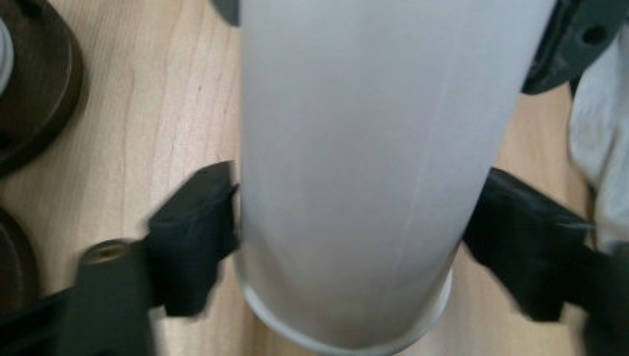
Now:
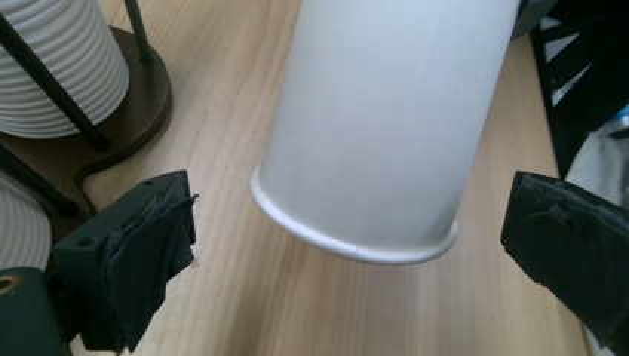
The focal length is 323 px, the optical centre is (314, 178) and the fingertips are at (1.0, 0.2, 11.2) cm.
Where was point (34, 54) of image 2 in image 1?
out of view
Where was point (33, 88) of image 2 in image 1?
out of view
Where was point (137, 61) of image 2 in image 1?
[18, 15]
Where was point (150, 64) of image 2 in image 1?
[38, 16]
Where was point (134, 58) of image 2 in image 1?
[13, 11]
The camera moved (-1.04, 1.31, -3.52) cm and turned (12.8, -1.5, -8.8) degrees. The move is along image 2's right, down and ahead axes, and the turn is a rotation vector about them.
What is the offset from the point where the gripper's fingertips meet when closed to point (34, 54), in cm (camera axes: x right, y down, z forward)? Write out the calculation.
Match in image 1: out of view, so can't triangulate
Depth by eye ≈ 11.9 cm
Right of the camera = (x - centre x) · depth / focal length = (34 - 314) · 11.9 / 323 = -10.3 cm
Down from the camera = (y - centre y) · depth / focal length = (54 - 178) · 11.9 / 323 = -4.6 cm
From the fingertips = (right, down, depth) - fingertips = (-10.3, -4.6, 11.9) - (1.0, 0.2, 11.2) = (-11.3, -4.8, 0.7) cm
Would closing now pinch that exact spot? no
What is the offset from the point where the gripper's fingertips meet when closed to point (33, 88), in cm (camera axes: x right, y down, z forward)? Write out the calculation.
Match in image 1: out of view, so can't triangulate
Depth by eye ≈ 14.1 cm
Right of the camera ≈ -12.4 cm
Down from the camera ≈ -4.0 cm
From the fingertips = (right, down, depth) - fingertips = (-12.4, -4.0, 14.1) - (1.0, 0.2, 11.2) = (-13.4, -4.2, 2.9) cm
Would closing now pinch that exact spot? no
